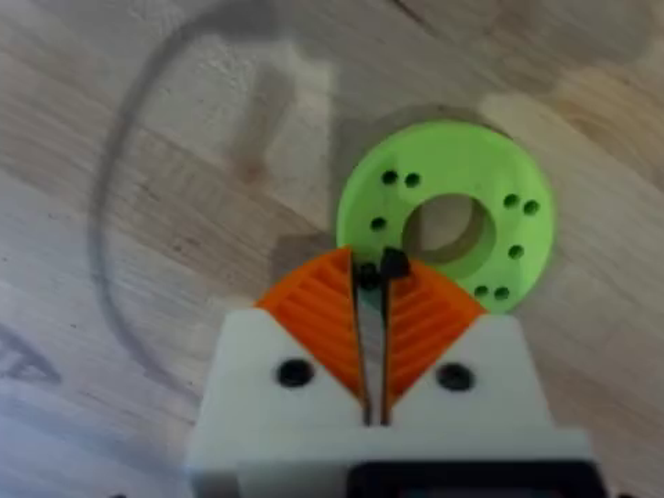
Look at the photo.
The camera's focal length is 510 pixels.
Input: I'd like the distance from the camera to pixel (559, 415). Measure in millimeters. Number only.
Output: 252
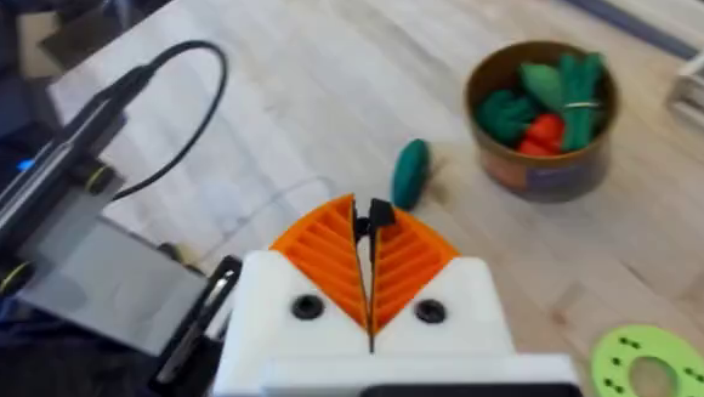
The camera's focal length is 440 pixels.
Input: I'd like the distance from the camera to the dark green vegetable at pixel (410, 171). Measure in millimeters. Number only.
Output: 487
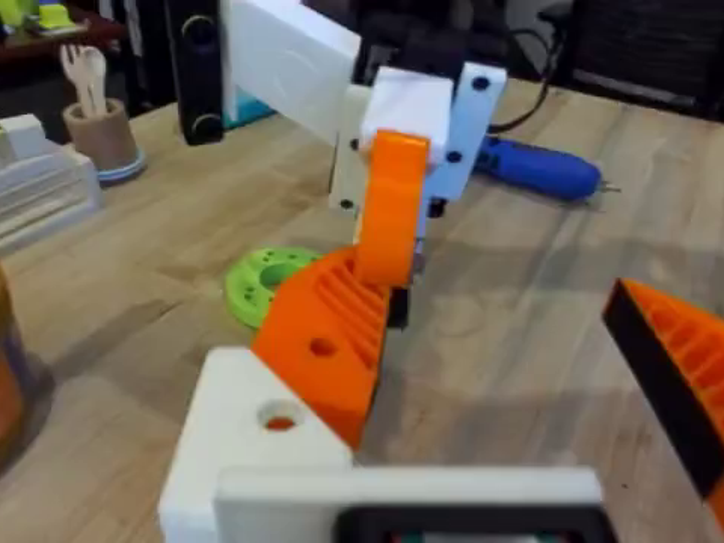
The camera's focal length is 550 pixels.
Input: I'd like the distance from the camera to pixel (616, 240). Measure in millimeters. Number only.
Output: 534
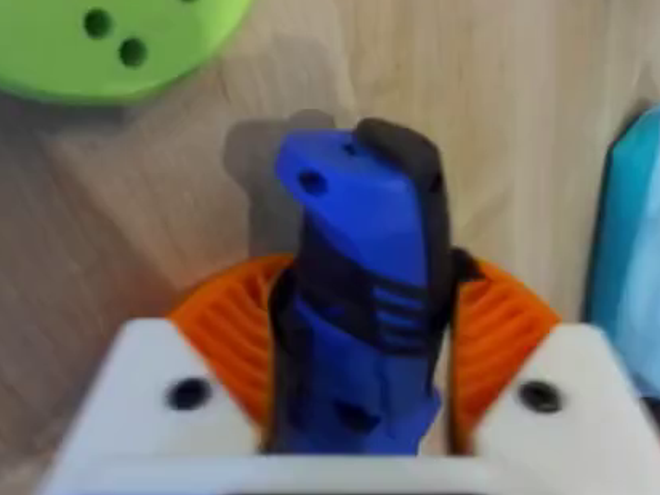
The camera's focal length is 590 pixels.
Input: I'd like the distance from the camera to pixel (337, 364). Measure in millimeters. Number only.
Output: 175
